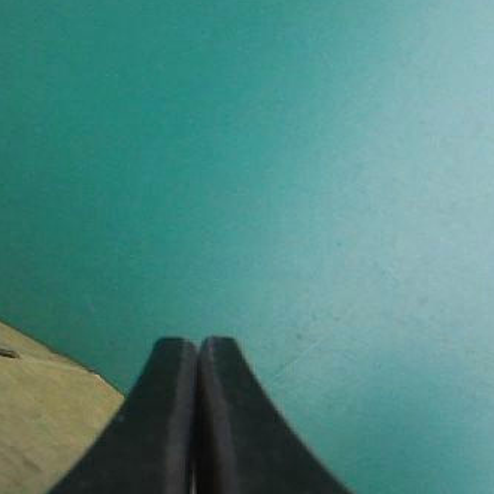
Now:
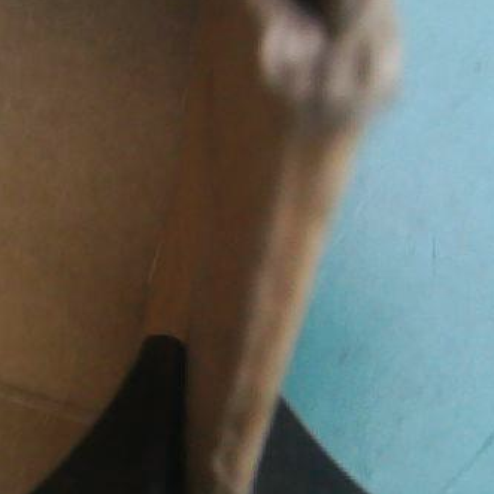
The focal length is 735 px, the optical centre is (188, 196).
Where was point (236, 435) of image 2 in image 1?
on the gripper
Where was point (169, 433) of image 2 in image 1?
on the gripper
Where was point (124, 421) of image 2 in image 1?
on the gripper
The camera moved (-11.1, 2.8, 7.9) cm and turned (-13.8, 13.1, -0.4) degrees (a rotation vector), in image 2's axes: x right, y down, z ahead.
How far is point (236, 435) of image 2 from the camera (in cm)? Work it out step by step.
In image 1: it moves with the camera, so can't triangulate
Estimated depth: about 8.9 cm
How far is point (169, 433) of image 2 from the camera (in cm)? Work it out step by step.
In image 1: it moves with the camera, so can't triangulate
Estimated depth: about 9.0 cm
